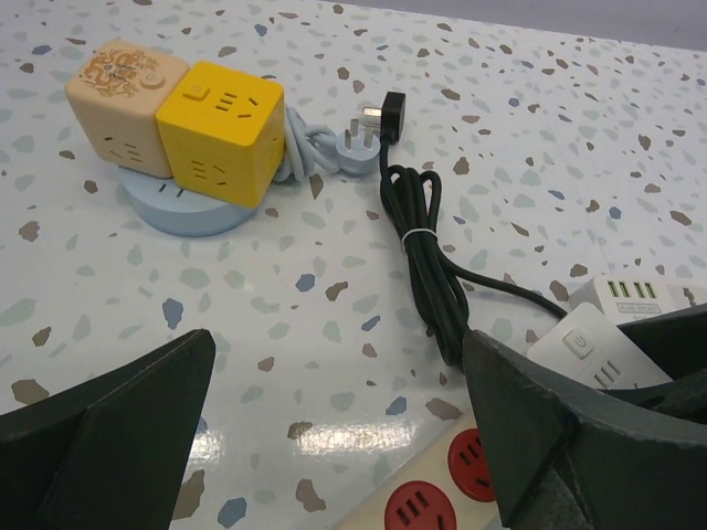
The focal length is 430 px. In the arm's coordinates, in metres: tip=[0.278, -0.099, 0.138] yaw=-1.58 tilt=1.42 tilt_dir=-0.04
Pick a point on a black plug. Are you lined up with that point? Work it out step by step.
Black plug: pixel (389, 108)
Where the gripper would land, going straight down: (312, 426)
Error right in the image ≈ 0.049 m
Error up in the image ≈ 0.250 m
Image right, in the arm's axes = (cos(yaw), sin(yaw)) = (cos(-1.58), sin(-1.58)) = (-0.009, -1.000)
Image up, in the arm's axes = (-sin(yaw), cos(yaw)) = (1.000, -0.009)
Move = error right × image right + error up × image up = 0.049 × (-0.009, -1.000) + 0.250 × (1.000, -0.009) = (0.250, -0.051) m
Target = tip + move = (0.278, -0.099) + (0.250, -0.051) = (0.528, -0.150) m
Length of the move = √(0.250² + (-0.051)²) = 0.255 m
Lined up (within 0.02 m)? 0.255 ≥ 0.02, so no
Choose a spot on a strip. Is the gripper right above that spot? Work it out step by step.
Strip: pixel (431, 509)
Where the gripper would land, going straight down: (312, 426)
Error right in the image ≈ 0.059 m
Error up in the image ≈ -0.045 m
Image right, in the arm's axes = (cos(yaw), sin(yaw)) = (cos(-1.58), sin(-1.58)) = (-0.009, -1.000)
Image up, in the arm's axes = (-sin(yaw), cos(yaw)) = (1.000, -0.009)
Move = error right × image right + error up × image up = 0.059 × (-0.009, -1.000) + (-0.045) × (1.000, -0.009) = (-0.046, -0.059) m
Target = tip + move = (0.278, -0.099) + (-0.046, -0.059) = (0.232, -0.158) m
Length of the move = √((-0.046)² + (-0.059)²) = 0.075 m
Lined up (within 0.02 m)? 0.075 ≥ 0.02, so no
